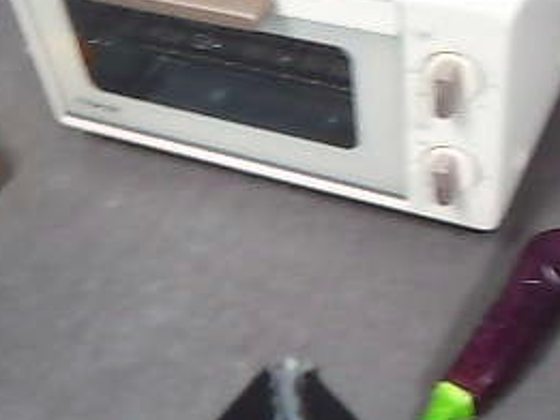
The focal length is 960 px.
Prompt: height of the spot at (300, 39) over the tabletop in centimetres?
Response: 15.6 centimeters.

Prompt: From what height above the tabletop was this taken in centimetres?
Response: 52.0 centimeters.

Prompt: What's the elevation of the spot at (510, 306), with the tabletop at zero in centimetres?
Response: 3.6 centimeters.

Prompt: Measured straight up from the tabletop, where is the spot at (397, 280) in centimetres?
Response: 0.0 centimeters.

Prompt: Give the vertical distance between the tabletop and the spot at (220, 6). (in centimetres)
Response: 18.6 centimeters.

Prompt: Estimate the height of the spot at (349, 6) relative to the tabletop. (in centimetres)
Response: 18.9 centimeters.

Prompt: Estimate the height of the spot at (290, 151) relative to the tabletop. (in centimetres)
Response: 5.1 centimeters.

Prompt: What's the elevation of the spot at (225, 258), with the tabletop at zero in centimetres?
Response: 0.0 centimeters.

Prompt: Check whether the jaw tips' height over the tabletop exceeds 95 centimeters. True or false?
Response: False.

